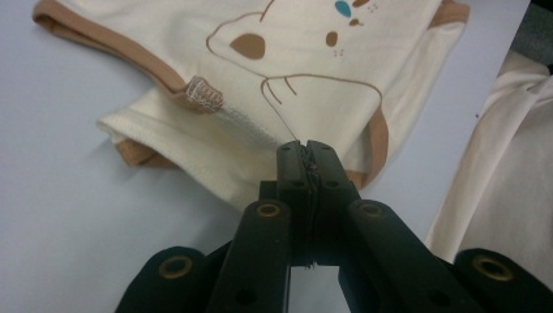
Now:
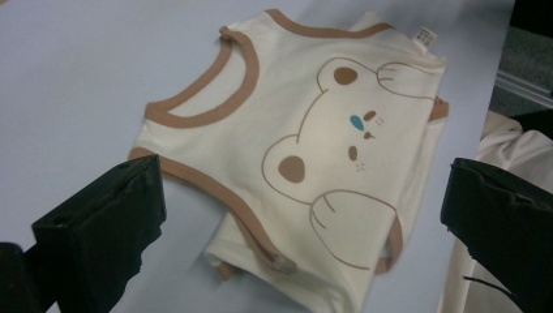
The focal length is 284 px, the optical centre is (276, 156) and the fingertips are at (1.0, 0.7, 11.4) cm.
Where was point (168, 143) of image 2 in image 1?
[95, 7]
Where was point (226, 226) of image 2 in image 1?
[144, 98]
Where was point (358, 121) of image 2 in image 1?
[344, 7]
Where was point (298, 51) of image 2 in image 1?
out of view
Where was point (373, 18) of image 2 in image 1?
out of view
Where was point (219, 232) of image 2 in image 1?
[132, 104]
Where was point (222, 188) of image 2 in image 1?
[151, 56]
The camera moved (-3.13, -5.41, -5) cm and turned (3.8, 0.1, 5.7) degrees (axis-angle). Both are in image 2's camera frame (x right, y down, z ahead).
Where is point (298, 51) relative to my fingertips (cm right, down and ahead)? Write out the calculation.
In image 1: out of view, so can't triangulate
Estimated depth ≈ 29.0 cm
Right of the camera = (x − centre x) × depth ÷ focal length = (298 − 276) × 29.0 ÷ 284 = 2.2 cm
Down from the camera = (y − centre y) × depth ÷ focal length = (51 − 156) × 29.0 ÷ 284 = -10.7 cm
Offset = (right, down, depth) − fingertips = (2.2, -10.7, 29.0) − (1.0, 0.7, 11.4) = (1.2, -11.4, 17.6) cm
Between the fingers? no
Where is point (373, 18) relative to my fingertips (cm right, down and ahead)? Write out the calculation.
In image 1: out of view, so can't triangulate
Estimated depth ≈ 30.6 cm
Right of the camera = (x − centre x) × depth ÷ focal length = (373 − 276) × 30.6 ÷ 284 = 10.5 cm
Down from the camera = (y − centre y) × depth ÷ focal length = (18 − 156) × 30.6 ÷ 284 = -14.9 cm
Offset = (right, down, depth) − fingertips = (10.5, -14.9, 30.6) − (1.0, 0.7, 11.4) = (9.5, -15.6, 19.2) cm
Between the fingers? no
